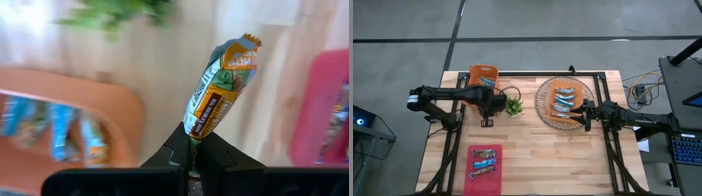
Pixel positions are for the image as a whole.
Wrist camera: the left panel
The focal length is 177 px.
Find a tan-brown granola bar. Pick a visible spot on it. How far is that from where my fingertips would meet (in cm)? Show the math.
Where the fingertips would meet: at (192, 130), depth: about 11.0 cm
Tan-brown granola bar: at (221, 89), depth: about 7.1 cm
Ahead = object depth - fingertip depth = 7.1 - 11.0 = -3.9 cm
Right of the fingertips: about 0.8 cm
Down from the fingertips: about -2.3 cm
Distance = sqrt(ahead^2 + right^2 + down^2) = sqrt((-3.9)^2 + 0.8^2 + (-2.3)^2) = 4.6 cm
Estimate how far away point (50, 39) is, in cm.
25.5
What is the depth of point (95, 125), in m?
0.27
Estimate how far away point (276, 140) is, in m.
0.27
